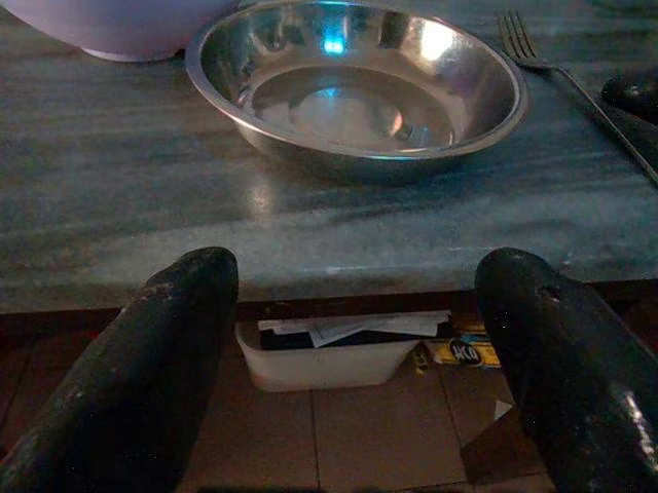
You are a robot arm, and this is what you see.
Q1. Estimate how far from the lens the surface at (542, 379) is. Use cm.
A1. About 7.0 cm.

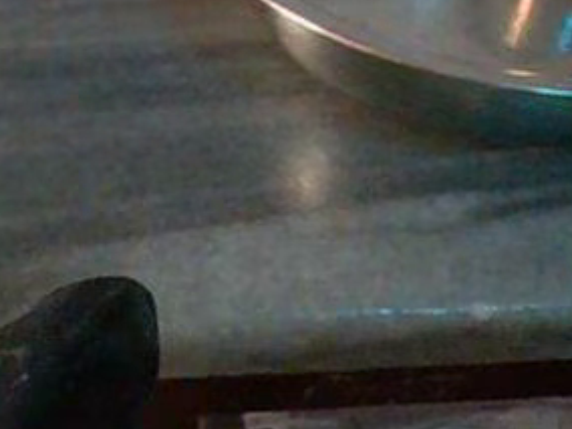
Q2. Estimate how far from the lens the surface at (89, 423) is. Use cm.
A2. About 7.7 cm.

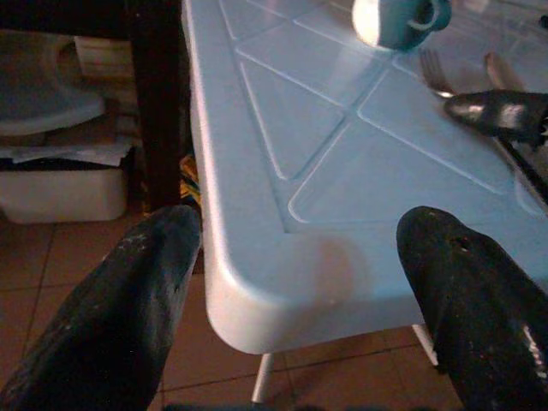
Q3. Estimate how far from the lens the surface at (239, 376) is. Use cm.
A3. About 75.3 cm.

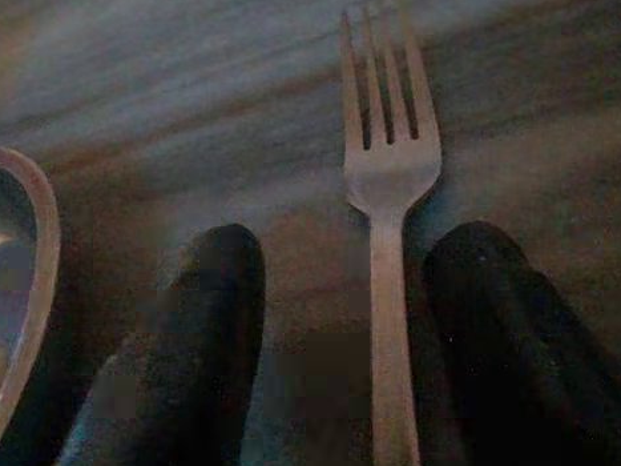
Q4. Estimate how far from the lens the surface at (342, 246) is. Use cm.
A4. About 11.6 cm.

